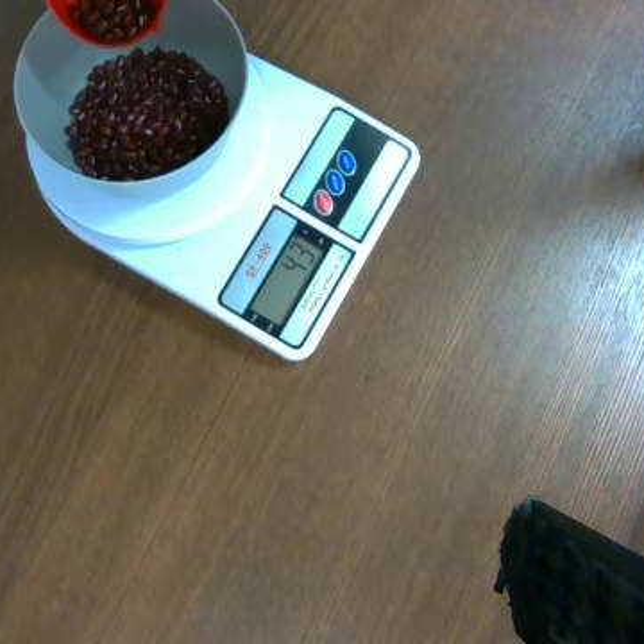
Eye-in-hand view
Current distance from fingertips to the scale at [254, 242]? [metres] 0.257 metres
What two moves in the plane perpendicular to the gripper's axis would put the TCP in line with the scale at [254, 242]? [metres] right: 0.007 metres; down: 0.035 metres
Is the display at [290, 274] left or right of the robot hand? right
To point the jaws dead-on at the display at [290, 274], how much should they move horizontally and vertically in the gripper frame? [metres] right: 0.028 metres; down: 0.052 metres
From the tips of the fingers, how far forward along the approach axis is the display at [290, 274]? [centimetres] 24.5 centimetres
